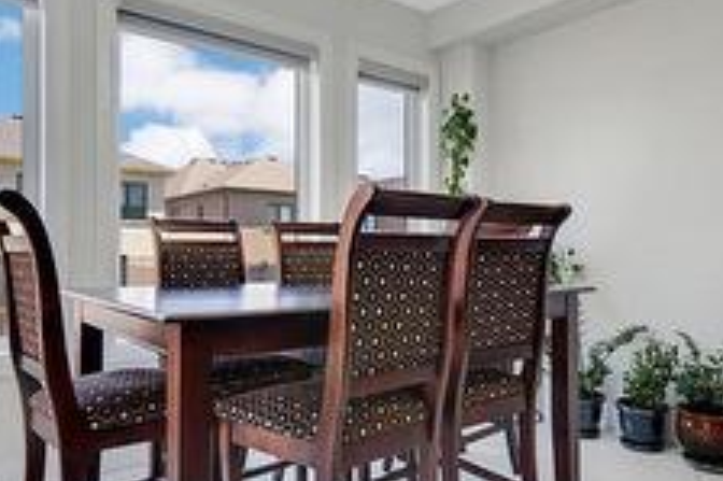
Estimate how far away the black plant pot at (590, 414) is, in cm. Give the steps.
Edges: (593, 390), (591, 439)
True size: about 25.3 cm
Apparent size = sqrt((593 - 591)^2 + (439 - 390)^2) = 49 px
Focal length: about 650 px
Distance = focal length * true size / apparent size = 650 * 25.3 / 49 = 335.6 cm
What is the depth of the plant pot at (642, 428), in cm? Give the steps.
Edges: (642, 403), (642, 451)
True size: about 23.0 cm
Apparent size = 451 - 403 = 48 px
Distance = focal length * true size / apparent size = 650 * 23.0 / 48 = 311.5 cm
